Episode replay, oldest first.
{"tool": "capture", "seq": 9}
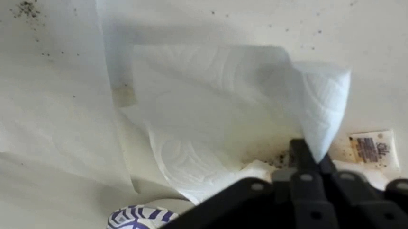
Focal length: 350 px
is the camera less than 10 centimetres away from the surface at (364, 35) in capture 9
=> no
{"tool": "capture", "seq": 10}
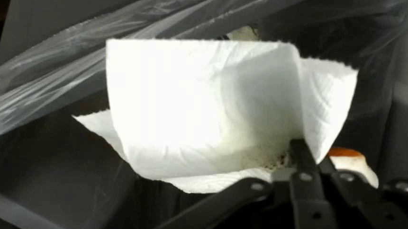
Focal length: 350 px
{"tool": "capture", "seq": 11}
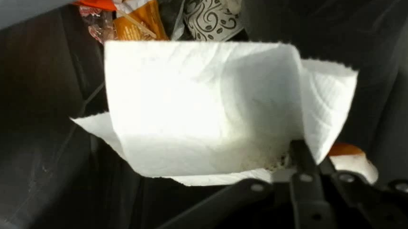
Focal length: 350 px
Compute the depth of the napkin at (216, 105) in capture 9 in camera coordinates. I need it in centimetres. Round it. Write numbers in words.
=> eighteen centimetres
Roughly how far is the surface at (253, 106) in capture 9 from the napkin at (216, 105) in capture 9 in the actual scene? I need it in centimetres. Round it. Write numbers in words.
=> two centimetres
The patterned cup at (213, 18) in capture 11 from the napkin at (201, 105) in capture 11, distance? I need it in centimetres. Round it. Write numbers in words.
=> thirty centimetres
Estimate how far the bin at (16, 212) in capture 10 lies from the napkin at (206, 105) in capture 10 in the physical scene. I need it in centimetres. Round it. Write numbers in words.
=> twenty-four centimetres
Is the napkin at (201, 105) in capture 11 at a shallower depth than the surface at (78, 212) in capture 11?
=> yes
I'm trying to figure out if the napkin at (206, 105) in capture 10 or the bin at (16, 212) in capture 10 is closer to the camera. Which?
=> the napkin
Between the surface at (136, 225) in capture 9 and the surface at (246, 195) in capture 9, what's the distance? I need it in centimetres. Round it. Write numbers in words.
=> twenty-seven centimetres
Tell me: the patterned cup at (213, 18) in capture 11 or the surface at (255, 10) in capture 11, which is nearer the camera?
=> the surface at (255, 10) in capture 11
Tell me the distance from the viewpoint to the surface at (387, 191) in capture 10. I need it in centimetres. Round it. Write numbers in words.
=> eleven centimetres
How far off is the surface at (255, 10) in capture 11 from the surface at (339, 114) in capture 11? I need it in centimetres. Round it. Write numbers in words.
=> twenty-two centimetres
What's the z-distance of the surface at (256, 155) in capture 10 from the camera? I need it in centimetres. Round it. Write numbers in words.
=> seventeen centimetres
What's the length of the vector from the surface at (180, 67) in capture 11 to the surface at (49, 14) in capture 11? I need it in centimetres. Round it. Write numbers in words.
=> twenty-nine centimetres
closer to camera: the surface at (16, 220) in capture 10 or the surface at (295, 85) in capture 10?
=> the surface at (295, 85) in capture 10
